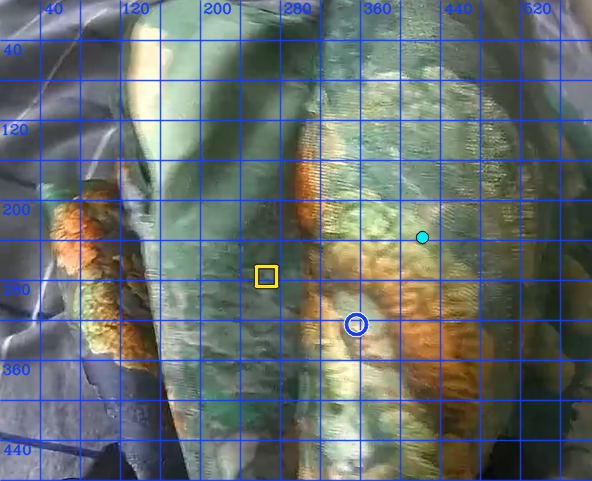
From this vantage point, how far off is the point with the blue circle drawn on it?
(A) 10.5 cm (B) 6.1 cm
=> B
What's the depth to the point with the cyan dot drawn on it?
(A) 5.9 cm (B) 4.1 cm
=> A
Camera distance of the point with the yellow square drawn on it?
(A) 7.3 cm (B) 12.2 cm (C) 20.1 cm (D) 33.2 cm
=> A
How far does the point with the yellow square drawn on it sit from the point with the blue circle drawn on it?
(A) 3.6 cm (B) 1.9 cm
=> B
